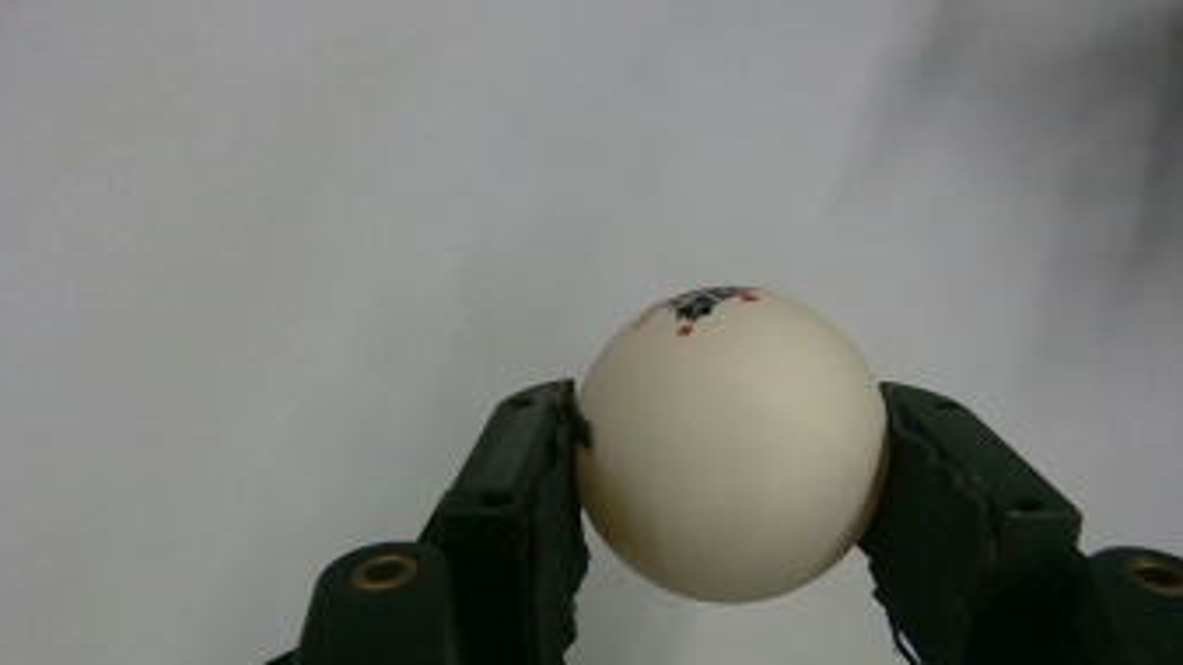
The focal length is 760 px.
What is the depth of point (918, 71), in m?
0.266
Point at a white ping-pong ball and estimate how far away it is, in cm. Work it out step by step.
Position in the image: (729, 397)
Edge pixels: (731, 288), (731, 600)
Apparent size = 600 − 288 = 312 px
Real size ≈ 3.3 cm
Depth = focal length × real size / apparent size = 760 × 3.3 / 312 = 8.0 cm
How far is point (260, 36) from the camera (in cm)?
27.0
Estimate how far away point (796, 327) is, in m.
0.079
